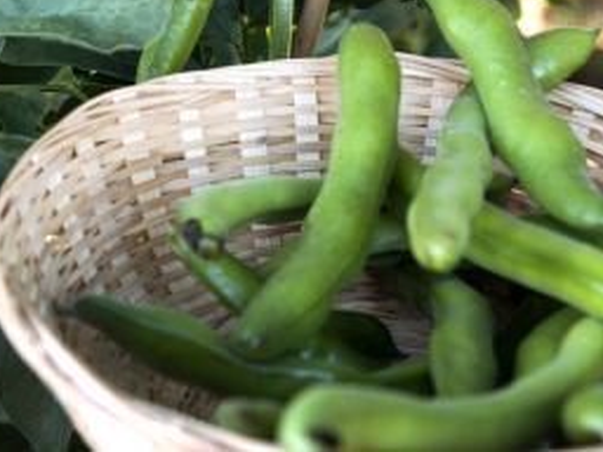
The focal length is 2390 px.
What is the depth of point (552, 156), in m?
0.924
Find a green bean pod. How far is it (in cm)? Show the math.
Position in the image: (217, 361)
Opposite edges: (71, 309), (425, 389)
Size in pixels = √((425 - 71)² + (389 - 309)²) = 363 px
Physical size ≈ 13.3 cm
Depth = focal length × physical size / size in pixels = 2390 × 13.3 / 363 = 87.6 cm
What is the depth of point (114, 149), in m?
0.964
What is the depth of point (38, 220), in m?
0.911
